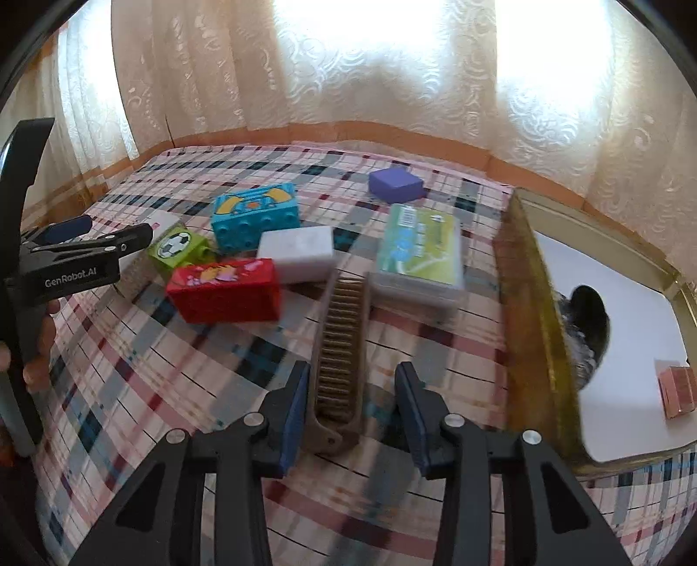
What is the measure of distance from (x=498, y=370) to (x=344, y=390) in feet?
0.283

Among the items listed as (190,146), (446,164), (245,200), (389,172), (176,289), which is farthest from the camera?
(190,146)

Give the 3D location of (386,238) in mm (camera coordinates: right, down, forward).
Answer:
(21, -37, 157)

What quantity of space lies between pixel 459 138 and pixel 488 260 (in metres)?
0.181

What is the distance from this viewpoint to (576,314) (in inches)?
4.19

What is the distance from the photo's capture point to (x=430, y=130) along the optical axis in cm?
26.9

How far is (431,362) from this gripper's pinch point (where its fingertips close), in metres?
0.041

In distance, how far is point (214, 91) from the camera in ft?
0.964

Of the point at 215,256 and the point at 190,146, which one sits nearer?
the point at 215,256

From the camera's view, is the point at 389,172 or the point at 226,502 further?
the point at 389,172

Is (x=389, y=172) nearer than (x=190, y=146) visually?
Yes

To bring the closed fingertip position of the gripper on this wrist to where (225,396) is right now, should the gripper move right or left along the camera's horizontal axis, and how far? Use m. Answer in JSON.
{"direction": "left", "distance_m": 0.065}

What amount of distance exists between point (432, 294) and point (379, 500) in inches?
4.16

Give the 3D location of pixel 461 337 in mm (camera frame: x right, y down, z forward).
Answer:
(63, 21, 142)

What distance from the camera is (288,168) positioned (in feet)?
0.931

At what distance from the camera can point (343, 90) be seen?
27.7 centimetres

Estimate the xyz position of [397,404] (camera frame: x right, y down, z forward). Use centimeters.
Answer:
(2.1, 4.9, 11.8)

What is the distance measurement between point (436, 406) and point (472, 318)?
0.083m

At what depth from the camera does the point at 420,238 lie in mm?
157

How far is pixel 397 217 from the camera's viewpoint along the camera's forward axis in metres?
0.171

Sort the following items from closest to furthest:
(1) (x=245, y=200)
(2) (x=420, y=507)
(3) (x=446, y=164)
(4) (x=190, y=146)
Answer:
(2) (x=420, y=507)
(1) (x=245, y=200)
(3) (x=446, y=164)
(4) (x=190, y=146)

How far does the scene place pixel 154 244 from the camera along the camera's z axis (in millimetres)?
162

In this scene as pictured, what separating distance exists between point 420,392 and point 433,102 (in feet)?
1.005

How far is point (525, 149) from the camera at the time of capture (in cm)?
22.8

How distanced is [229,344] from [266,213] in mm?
89

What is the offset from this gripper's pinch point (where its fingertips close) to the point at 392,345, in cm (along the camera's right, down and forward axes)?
(2.1, -1.2, 0.9)

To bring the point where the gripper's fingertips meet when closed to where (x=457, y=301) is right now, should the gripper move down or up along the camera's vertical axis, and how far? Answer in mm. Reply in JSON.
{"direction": "up", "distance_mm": 36}
